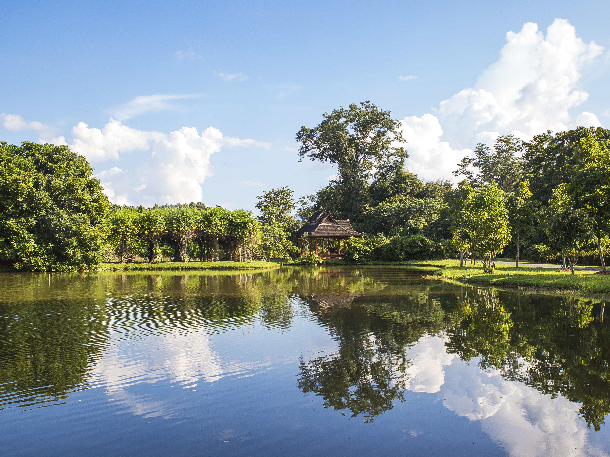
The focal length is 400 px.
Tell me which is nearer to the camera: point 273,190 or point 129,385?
point 129,385

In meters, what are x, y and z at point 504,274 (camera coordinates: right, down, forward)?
(10.74, 2.47, 21.22)

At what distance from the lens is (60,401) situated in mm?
5770

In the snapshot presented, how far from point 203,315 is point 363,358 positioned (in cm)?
619

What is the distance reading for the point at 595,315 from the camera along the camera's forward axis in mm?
10840

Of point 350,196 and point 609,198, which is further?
point 350,196

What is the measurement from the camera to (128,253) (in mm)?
38847

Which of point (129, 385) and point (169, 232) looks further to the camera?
point (169, 232)

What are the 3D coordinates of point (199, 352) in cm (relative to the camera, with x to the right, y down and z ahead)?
(-212, 251, 811)

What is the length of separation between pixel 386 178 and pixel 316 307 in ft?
156

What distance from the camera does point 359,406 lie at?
18.1 feet

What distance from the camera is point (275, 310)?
1325cm

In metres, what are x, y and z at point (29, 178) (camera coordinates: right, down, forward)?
(-20.30, -3.66, 29.86)

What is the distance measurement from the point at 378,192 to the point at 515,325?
49591 millimetres

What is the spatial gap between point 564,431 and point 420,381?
7.04ft

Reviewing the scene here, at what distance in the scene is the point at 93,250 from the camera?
103 ft

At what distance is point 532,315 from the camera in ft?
36.7

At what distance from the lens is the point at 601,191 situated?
718 inches

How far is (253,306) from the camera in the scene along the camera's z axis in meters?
13.9

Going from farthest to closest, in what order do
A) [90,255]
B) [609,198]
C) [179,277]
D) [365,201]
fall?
[365,201], [90,255], [179,277], [609,198]

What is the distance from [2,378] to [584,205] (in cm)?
2224

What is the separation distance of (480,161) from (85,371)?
6314 centimetres

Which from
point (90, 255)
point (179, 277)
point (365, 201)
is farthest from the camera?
point (365, 201)
